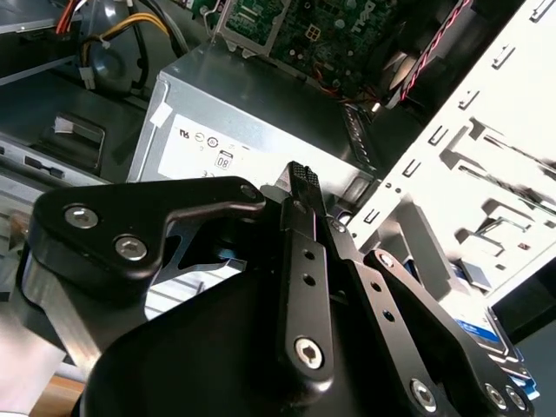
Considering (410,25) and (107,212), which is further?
(410,25)

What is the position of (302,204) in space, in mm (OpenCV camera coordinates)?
(10, -1, 130)

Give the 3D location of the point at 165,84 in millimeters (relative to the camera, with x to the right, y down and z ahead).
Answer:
(-61, -67, 188)

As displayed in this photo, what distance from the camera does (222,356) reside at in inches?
2.55

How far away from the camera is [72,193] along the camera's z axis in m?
0.078

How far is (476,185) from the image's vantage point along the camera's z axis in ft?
1.253

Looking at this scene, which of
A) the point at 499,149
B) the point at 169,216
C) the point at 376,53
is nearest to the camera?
the point at 169,216

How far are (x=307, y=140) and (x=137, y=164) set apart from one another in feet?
0.353

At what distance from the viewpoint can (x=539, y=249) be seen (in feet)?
1.434

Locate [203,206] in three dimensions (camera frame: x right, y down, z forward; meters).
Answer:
(-0.021, 0.000, 0.097)

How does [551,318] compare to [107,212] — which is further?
[551,318]

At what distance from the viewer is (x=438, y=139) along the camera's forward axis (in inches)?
7.15

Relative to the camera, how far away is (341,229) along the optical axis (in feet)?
0.418

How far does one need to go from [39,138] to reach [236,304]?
19.8 cm

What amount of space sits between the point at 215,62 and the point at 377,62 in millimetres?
116

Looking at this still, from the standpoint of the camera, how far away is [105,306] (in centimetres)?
7.0

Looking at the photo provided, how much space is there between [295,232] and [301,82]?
0.247 meters

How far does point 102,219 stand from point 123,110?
0.970 feet

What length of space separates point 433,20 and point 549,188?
0.301 m

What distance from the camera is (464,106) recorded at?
0.172 m

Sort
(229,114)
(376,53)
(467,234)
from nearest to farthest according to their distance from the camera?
(229,114), (376,53), (467,234)

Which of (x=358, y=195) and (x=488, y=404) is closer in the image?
(x=488, y=404)

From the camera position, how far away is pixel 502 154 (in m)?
0.360
